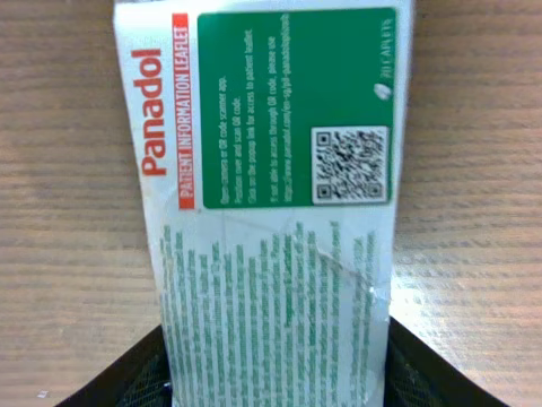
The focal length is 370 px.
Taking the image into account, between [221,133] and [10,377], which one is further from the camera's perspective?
[10,377]

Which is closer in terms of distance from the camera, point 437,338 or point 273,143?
point 273,143

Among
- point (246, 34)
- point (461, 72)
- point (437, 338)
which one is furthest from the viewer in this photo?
point (437, 338)

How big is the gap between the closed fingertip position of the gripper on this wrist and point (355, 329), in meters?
0.029

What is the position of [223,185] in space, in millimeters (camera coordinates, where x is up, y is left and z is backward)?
(3, 9, -65)

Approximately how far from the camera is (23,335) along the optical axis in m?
0.119

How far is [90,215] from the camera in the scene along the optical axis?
0.104 m

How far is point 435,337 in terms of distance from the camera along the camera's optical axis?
0.113m

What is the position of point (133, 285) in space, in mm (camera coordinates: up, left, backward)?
(-25, 42, -111)

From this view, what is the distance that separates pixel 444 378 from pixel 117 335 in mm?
97

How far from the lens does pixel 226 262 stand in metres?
0.069

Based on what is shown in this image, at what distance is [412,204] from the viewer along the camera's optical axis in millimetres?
99

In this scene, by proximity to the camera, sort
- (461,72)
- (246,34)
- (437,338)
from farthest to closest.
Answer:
(437,338) → (461,72) → (246,34)

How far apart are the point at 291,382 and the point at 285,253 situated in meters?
0.029

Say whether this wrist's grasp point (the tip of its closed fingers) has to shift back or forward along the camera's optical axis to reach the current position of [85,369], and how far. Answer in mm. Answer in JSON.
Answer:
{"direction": "forward", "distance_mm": 27}

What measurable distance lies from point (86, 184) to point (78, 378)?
0.070m

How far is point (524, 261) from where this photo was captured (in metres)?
0.104

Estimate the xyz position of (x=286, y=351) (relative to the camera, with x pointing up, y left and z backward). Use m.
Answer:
(-0.030, -0.003, -0.075)

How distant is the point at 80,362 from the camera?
0.399ft

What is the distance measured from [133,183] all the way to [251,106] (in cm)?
5.3

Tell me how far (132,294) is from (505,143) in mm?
113

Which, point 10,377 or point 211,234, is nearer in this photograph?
point 211,234

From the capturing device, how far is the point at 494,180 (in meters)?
0.096

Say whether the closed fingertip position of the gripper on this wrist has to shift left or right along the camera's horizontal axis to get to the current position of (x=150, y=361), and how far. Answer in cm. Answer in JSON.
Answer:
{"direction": "left", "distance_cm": 2.2}

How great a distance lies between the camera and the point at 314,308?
0.237 feet

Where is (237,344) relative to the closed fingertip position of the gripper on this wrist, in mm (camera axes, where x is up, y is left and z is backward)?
(6, 6, 21)
